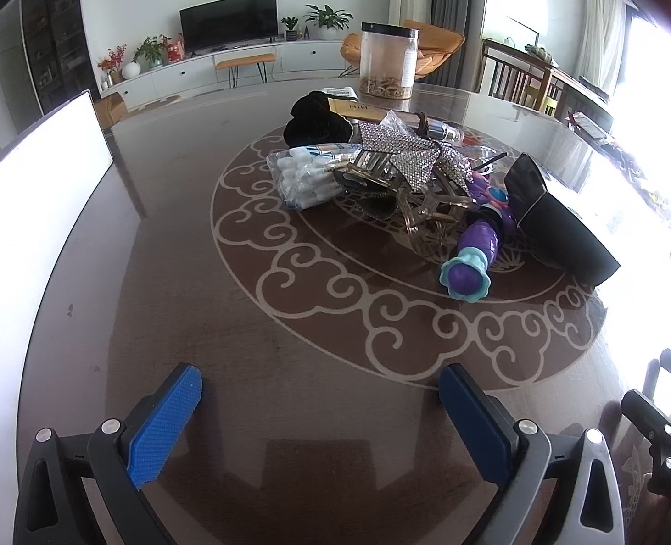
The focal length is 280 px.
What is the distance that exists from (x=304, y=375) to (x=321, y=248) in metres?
0.073

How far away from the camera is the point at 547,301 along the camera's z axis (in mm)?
144

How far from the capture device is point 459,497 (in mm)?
80

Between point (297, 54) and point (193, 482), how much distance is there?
279.6cm

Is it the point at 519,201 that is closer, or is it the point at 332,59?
the point at 519,201

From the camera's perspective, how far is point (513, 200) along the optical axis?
154mm

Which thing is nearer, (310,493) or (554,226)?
(310,493)

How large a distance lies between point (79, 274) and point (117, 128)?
1.215ft

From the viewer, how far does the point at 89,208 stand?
183 mm

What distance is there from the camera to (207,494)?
7.6cm

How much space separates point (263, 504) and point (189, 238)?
15.2 cm

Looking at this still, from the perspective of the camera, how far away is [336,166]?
0.504 feet

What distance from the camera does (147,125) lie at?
1.011 ft

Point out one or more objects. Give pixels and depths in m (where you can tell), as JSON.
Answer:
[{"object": "flat tan box", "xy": [362, 108], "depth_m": 0.219}, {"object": "pale scroll-pattern ring", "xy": [326, 289]}, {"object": "black box", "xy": [555, 225], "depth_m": 0.126}, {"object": "clear cylindrical jar", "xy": [388, 59]}, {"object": "white panel", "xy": [27, 206]}, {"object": "rhinestone bow", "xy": [399, 156]}]

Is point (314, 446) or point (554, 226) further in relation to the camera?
point (554, 226)

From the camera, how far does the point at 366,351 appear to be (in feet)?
0.398

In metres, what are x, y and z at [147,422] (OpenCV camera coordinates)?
(-0.056, 0.045, 0.061)

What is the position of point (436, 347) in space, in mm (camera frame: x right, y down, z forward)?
(48, 35, 123)
